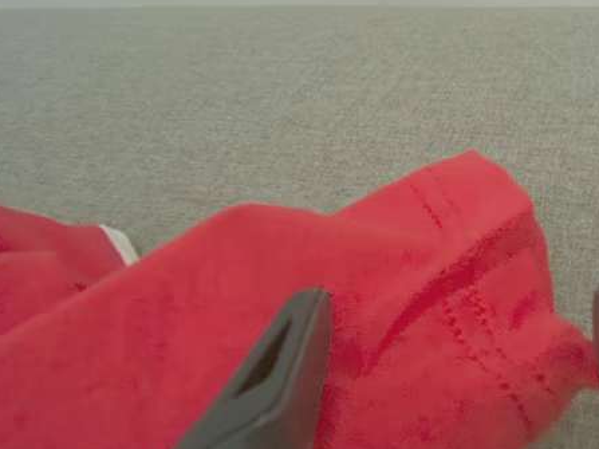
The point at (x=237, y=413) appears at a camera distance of 87 mm.
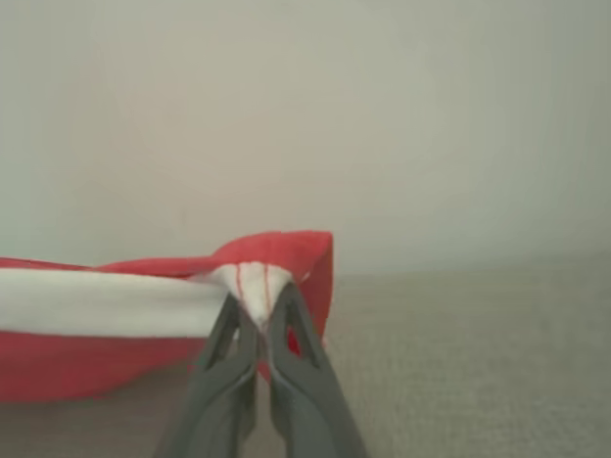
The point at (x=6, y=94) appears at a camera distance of 450 mm.
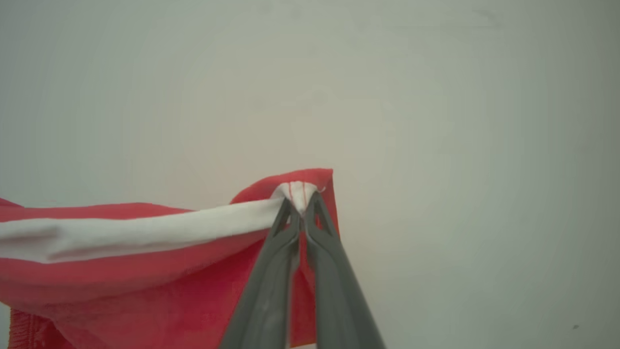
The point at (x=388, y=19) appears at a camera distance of 360 mm.
